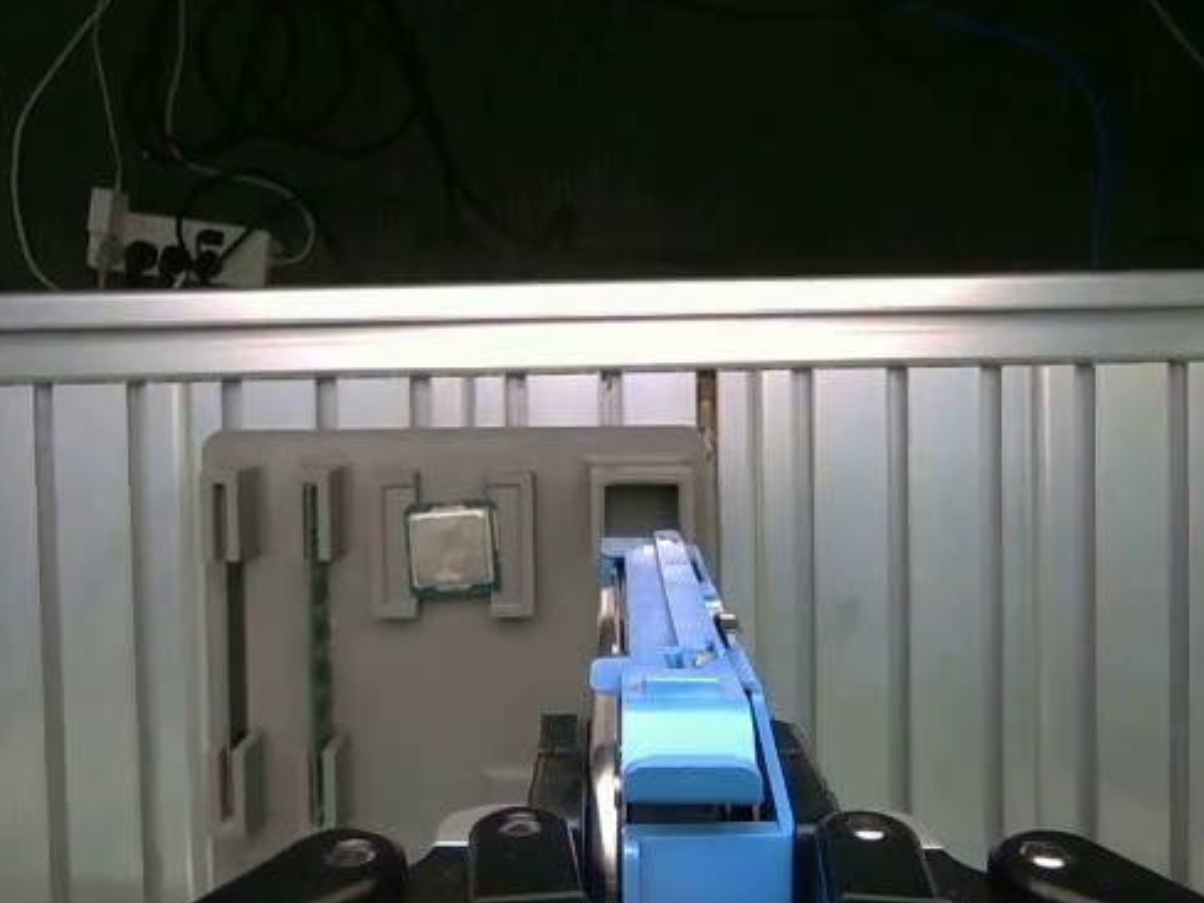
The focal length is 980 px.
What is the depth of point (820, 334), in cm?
41.0
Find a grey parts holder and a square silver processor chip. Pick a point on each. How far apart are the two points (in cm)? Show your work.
Grey parts holder: at (405, 595), depth ≈ 39.3 cm
Square silver processor chip: at (450, 539), depth ≈ 39.0 cm
Offset across the image ≈ 3.0 cm
Depth offset = 39.3 − 39.0 = 0.3 cm
Distance = √(offset across the image² + depth offset²) = √(3.0² + 0.3²) = 3.0 cm
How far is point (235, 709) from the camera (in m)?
0.393
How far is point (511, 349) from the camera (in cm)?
41.0
